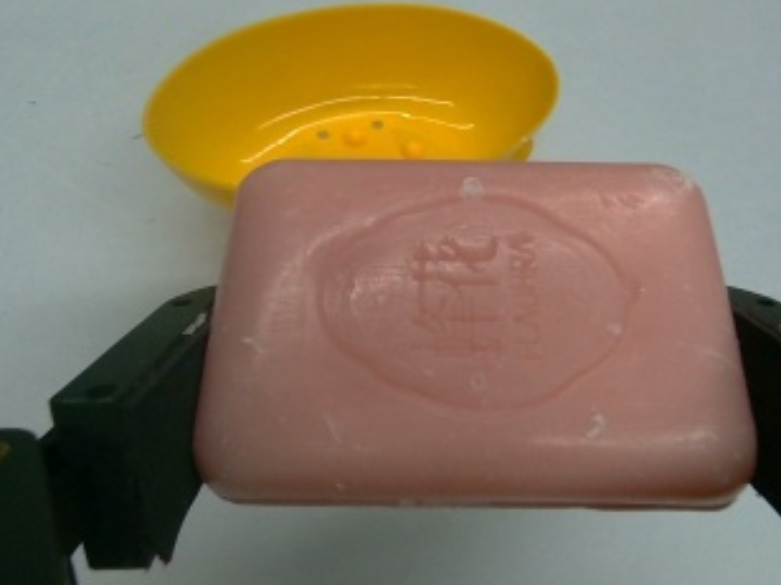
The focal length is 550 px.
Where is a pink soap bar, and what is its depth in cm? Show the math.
Location: (475, 353)
Endpoints: (211, 334), (731, 334)
Apparent span = 731 - 211 = 520 px
Physical span ≈ 6.8 cm
Depth = focal length × physical span / apparent span = 550 × 6.8 / 520 = 7.2 cm
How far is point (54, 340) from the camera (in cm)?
17.3
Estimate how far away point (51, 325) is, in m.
0.176
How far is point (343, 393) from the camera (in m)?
0.067
